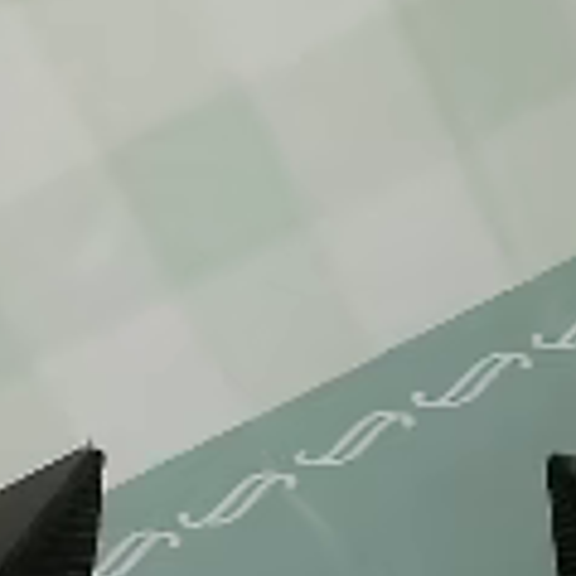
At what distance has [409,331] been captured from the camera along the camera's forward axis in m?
0.301

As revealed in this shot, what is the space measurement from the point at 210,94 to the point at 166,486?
10.3cm

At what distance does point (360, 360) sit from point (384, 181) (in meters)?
0.047

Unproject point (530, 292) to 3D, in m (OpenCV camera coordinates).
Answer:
(0.063, 0.001, 0.301)

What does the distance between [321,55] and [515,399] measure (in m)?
0.104

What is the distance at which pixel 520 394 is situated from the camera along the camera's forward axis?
1.012 ft

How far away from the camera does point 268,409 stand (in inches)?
11.94

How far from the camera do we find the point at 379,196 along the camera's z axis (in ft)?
0.955

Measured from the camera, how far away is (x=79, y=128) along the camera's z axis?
280 millimetres

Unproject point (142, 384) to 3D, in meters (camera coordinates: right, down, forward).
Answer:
(-0.037, 0.025, 0.298)

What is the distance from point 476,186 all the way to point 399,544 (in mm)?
101

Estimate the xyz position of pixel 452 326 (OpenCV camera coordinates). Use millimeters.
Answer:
(43, 10, 302)

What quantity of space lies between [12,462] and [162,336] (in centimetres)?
5.1

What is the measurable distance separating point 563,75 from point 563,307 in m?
0.060

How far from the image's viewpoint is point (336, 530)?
31.4 cm

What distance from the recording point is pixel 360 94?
28.4 cm

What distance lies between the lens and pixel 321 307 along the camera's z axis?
297 millimetres

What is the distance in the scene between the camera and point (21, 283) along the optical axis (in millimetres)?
289
